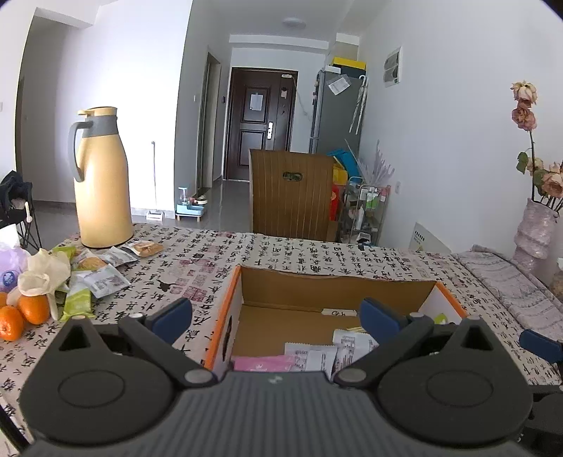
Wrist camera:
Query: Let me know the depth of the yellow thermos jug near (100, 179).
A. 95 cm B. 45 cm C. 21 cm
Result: B
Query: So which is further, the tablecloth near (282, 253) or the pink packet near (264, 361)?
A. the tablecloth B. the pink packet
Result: A
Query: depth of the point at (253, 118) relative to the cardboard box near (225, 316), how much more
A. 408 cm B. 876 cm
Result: A
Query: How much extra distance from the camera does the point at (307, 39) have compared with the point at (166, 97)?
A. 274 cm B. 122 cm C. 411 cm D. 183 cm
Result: B
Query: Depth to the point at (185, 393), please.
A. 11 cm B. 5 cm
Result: B
